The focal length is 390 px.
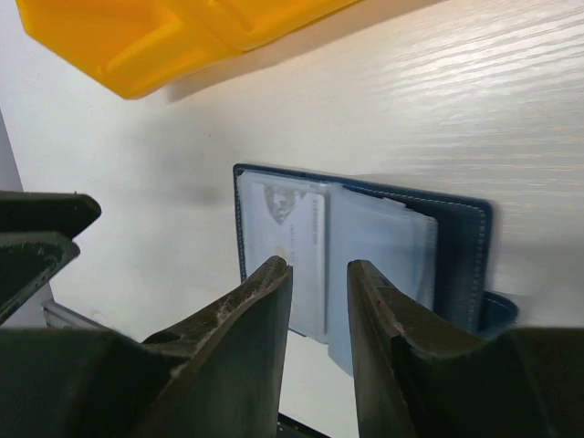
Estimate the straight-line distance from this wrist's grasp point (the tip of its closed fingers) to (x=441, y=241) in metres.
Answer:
0.06

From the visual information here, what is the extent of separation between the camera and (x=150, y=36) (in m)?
0.21

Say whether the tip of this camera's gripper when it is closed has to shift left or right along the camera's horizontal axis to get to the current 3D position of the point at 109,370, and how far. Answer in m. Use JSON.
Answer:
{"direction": "left", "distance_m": 0.026}

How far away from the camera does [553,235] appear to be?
14.2cm

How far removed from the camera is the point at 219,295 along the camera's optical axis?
0.31 metres

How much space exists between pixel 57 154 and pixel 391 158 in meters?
0.43

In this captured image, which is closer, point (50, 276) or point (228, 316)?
point (228, 316)

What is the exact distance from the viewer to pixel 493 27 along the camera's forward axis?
14.0 cm

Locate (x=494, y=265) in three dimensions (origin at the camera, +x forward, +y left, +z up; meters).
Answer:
(0.161, -0.086, -0.020)

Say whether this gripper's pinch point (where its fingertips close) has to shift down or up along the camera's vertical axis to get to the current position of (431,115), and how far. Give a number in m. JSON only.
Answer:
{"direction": "up", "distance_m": 0.062}

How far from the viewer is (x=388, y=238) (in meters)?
0.19

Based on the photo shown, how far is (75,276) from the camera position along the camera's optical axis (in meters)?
0.54

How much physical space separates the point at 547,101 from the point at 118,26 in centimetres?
26.3

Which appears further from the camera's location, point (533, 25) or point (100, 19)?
point (100, 19)

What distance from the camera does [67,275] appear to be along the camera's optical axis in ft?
1.84

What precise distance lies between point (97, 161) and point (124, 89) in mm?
164

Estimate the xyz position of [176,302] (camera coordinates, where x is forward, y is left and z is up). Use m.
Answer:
(0.364, 0.103, -0.075)

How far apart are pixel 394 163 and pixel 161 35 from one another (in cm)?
13.4

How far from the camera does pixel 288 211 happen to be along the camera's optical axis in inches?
8.90

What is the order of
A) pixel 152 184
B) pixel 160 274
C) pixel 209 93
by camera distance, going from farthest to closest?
1. pixel 160 274
2. pixel 152 184
3. pixel 209 93

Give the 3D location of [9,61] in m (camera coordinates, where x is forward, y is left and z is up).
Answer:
(0.501, 0.340, 0.191)

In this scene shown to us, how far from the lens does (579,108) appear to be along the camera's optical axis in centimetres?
12.8

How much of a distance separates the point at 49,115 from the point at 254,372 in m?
0.48

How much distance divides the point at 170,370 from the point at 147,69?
0.748ft

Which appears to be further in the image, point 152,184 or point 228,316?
point 152,184

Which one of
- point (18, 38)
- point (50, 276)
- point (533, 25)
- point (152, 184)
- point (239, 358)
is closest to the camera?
point (239, 358)

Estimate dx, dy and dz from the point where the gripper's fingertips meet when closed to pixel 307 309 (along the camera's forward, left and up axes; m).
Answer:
(0.086, 0.000, -0.037)
